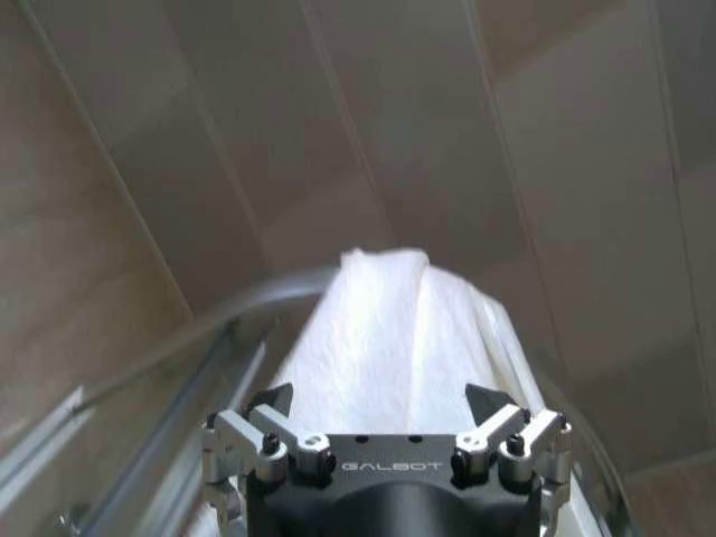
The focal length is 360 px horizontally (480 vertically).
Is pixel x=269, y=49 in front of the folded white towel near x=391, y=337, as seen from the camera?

no

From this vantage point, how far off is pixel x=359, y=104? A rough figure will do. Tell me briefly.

Looks like 80 cm.

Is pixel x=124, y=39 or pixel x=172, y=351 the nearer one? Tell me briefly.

Should be pixel x=172, y=351.

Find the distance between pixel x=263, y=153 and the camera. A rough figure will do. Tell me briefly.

Roughly 85 cm from the viewpoint.

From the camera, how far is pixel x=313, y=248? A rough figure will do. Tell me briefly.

Depth: 91 cm.

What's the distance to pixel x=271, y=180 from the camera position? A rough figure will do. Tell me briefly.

Close to 87 cm.

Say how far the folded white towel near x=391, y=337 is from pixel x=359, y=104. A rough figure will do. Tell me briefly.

~59 cm

